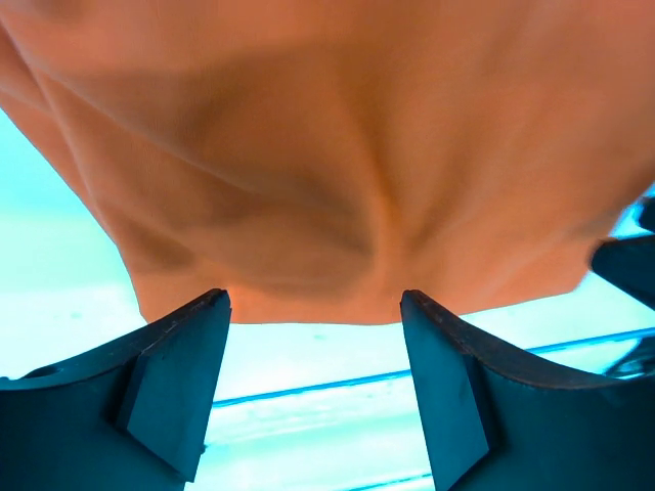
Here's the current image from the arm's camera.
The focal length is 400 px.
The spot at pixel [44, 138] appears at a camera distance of thirteen centimetres.
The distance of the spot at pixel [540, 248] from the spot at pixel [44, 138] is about twenty centimetres.
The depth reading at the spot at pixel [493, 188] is fifteen centimetres.
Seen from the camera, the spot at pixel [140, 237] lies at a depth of fifteen centimetres.
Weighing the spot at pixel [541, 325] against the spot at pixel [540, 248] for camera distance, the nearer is the spot at pixel [540, 248].
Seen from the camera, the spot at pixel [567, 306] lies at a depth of twenty-nine centimetres.
